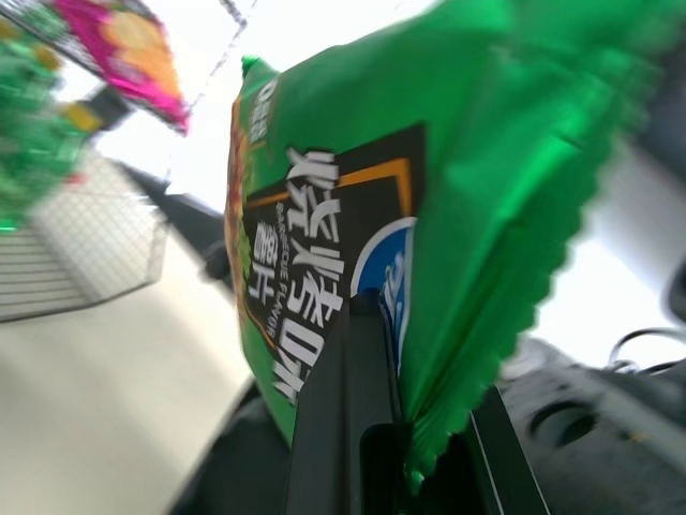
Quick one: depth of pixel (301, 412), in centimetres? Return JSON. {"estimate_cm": 6.7}
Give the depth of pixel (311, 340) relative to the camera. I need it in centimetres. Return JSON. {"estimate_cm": 12.2}
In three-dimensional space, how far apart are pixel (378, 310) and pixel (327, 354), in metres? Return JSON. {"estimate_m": 0.013}
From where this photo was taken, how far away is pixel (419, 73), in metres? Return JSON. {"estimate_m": 0.075}
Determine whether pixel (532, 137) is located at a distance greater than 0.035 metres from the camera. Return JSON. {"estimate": true}
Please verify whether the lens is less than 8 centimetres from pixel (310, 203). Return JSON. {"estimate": false}
